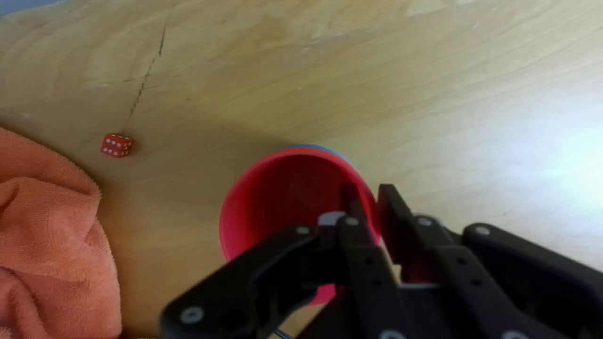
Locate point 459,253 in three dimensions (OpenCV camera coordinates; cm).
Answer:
(4.5, 2.4, 10.0)

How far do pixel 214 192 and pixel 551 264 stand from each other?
234 millimetres

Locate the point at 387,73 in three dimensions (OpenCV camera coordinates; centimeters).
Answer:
(6.5, -7.6, 26.9)

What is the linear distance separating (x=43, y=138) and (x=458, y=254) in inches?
12.26

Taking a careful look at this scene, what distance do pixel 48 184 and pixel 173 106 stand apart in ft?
0.345

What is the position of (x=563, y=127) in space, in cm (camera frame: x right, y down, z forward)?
(20.7, -3.5, 27.6)

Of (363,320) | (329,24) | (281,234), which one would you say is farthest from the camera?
(329,24)

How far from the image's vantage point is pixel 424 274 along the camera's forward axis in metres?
0.107

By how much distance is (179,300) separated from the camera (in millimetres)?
88

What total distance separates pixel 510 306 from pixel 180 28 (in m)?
0.270

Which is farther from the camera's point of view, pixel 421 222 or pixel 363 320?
pixel 421 222

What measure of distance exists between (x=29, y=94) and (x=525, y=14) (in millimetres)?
385

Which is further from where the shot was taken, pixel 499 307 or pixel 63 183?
pixel 63 183

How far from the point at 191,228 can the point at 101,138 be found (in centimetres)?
10.1

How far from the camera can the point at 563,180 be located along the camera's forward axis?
28.3cm

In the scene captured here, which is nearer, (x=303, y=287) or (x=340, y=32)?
(x=303, y=287)

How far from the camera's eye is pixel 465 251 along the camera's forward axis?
101mm

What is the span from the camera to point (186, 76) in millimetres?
268

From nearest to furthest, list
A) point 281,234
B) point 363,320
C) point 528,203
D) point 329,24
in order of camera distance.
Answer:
point 363,320
point 281,234
point 329,24
point 528,203

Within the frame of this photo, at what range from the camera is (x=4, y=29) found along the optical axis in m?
0.262

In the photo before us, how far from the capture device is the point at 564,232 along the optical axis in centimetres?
29.0

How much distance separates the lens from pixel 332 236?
12.6 cm

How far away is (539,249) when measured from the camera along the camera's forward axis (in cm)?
11.0
